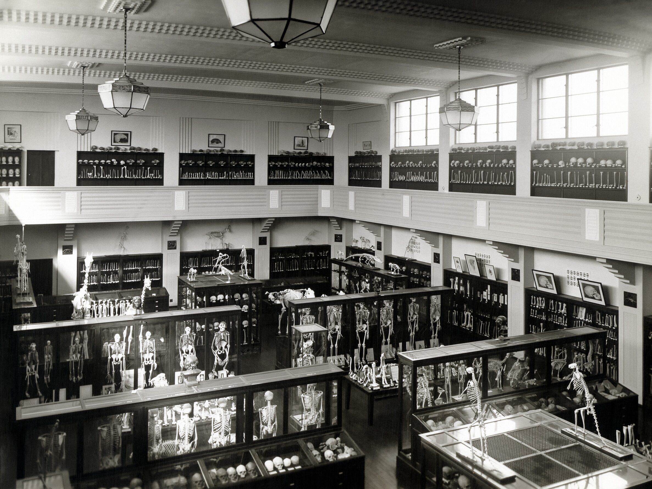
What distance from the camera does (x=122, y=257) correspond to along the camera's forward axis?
17.2 meters

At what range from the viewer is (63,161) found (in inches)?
633

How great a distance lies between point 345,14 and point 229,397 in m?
5.29

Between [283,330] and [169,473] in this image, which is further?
[283,330]

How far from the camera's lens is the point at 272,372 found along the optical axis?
792 centimetres

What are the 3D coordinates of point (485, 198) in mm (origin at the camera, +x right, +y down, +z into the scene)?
(3444, -1001, 12924)

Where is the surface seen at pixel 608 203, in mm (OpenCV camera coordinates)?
(4835, -700, 10290)

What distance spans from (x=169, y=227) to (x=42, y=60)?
6.53m

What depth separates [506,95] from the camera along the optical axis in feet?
45.1

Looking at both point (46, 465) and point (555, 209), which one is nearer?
point (46, 465)

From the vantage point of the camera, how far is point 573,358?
32.6 ft

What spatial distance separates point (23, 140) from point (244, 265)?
7046mm

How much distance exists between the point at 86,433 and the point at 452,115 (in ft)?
24.4

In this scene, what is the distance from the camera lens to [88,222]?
15.5 meters

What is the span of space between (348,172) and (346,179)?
25cm

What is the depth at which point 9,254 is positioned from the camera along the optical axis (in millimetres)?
15641

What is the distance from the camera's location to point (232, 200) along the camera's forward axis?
17.4 meters

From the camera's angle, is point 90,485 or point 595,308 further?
point 595,308

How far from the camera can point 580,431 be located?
7336 millimetres

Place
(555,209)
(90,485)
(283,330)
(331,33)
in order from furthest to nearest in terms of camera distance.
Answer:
(283,330), (555,209), (331,33), (90,485)

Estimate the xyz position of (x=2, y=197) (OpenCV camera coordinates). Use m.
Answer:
(-7.77, -1.14, 14.16)

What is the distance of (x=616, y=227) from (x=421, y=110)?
7613 millimetres

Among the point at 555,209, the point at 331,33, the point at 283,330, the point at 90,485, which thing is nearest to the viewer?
the point at 90,485
